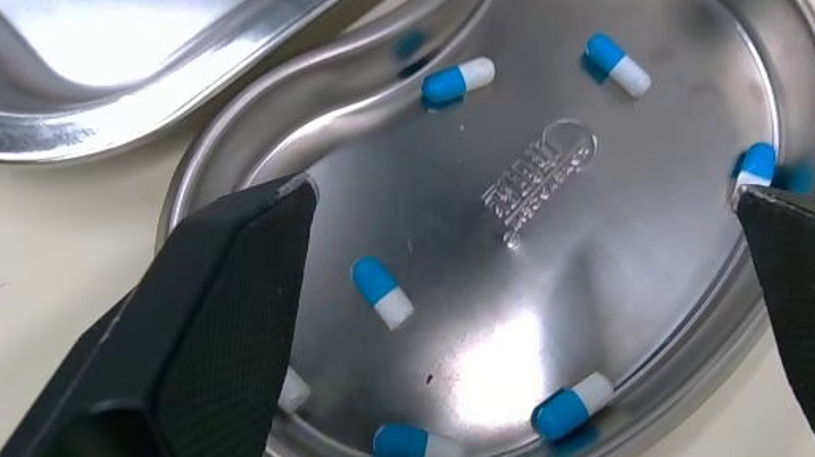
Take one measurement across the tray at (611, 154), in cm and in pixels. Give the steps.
True size ≈ 16.1 cm
Opposite edges: (298, 369), (813, 17)
Size in pixels = √((813 - 298)² + (369 - 17)²) = 624 px
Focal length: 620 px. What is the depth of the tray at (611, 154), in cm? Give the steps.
Distance = focal length × true size / size in pixels = 620 × 16.1 / 624 = 16.0 cm
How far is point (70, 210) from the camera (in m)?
0.148
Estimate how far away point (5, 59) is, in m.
0.152
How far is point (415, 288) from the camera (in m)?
0.150
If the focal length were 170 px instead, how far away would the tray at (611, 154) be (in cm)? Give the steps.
Distance = focal length × true size / size in pixels = 170 × 16.1 / 624 = 4.4 cm
